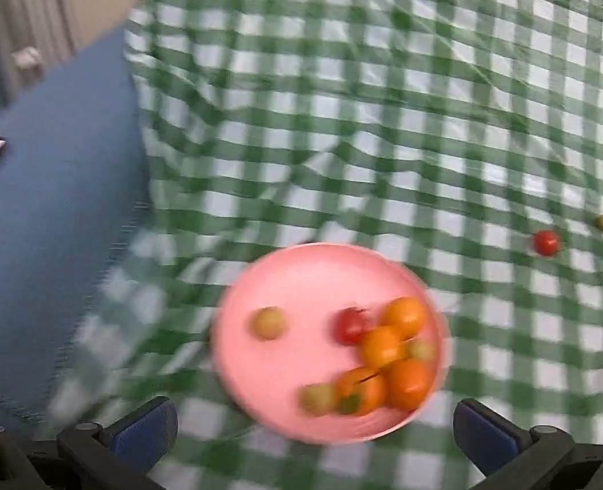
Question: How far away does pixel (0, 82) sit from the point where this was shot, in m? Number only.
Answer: 0.647

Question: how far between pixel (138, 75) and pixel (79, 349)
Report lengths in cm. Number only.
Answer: 29.4

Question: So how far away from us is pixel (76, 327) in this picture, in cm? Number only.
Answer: 33.2

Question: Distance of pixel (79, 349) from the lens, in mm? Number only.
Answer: 317

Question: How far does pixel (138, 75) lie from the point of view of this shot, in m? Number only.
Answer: 0.422

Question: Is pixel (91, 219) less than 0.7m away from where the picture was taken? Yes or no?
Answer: Yes

